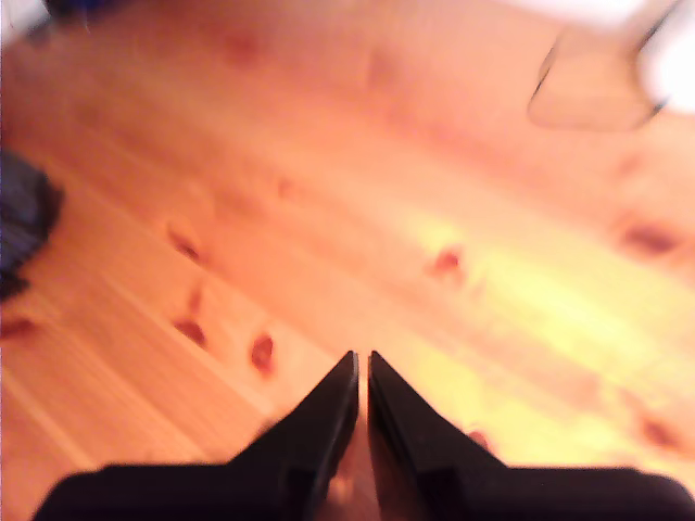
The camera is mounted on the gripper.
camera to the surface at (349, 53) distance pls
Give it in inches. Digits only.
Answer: 18.9
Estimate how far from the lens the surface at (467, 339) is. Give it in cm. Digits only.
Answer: 32.7
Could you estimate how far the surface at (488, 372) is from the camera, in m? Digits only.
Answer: 0.314
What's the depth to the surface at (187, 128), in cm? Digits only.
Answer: 45.1
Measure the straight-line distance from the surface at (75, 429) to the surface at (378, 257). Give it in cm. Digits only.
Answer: 23.1
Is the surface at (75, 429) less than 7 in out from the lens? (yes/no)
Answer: No
